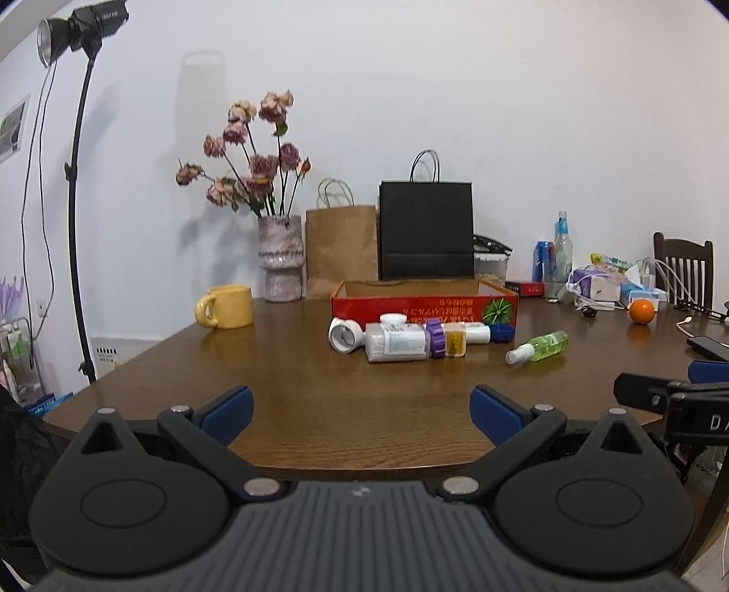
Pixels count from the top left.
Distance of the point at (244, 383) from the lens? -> Roughly 39.8 centimeters
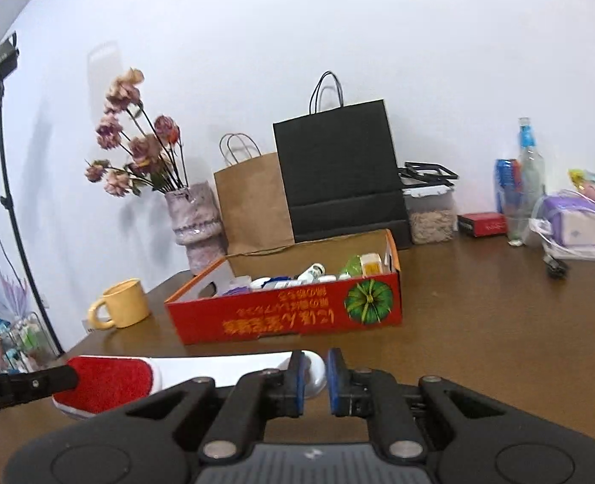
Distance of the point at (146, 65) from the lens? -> Roughly 82.8 centimeters
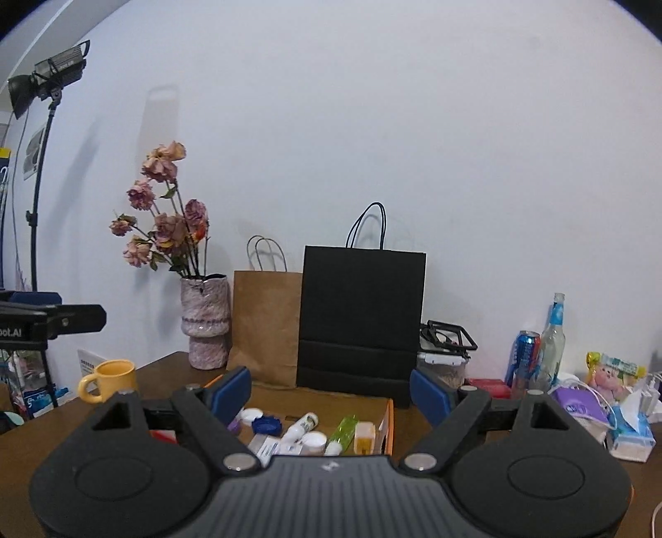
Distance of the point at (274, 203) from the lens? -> Roughly 74.7 centimeters
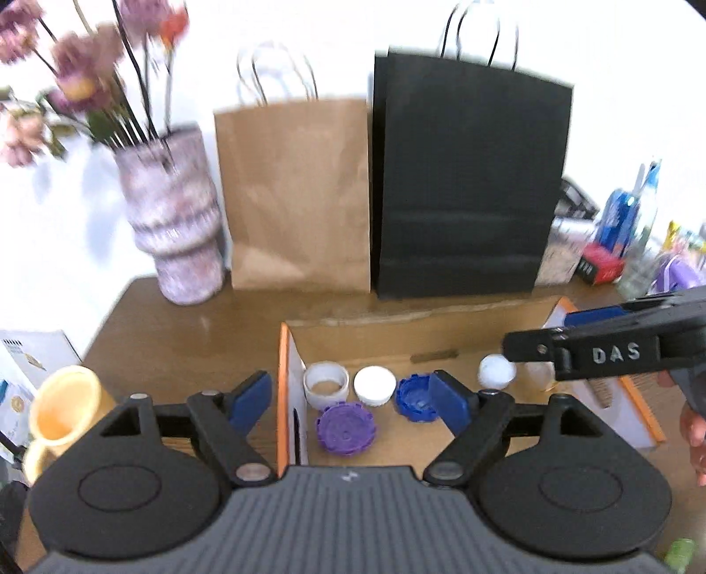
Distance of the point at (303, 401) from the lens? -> Roughly 30.2 centimeters
